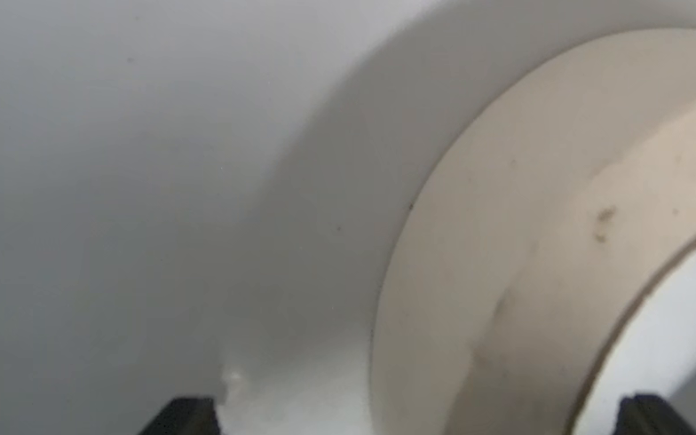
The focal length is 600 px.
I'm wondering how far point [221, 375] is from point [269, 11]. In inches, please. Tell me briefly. Estimated: 2.3 inches.
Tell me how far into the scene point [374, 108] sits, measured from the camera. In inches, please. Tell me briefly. I'd estimate 3.9 inches.
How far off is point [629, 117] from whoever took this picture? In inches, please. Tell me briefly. About 3.0 inches.
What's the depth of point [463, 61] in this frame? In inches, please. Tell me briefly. I'd say 3.9 inches.
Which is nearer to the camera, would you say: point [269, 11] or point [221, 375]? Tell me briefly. Point [269, 11] is the nearer one.
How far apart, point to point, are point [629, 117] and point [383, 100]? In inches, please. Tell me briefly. Straight line: 1.6 inches.
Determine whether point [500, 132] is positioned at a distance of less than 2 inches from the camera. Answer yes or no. No.
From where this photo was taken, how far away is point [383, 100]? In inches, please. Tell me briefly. I'd say 3.9 inches.
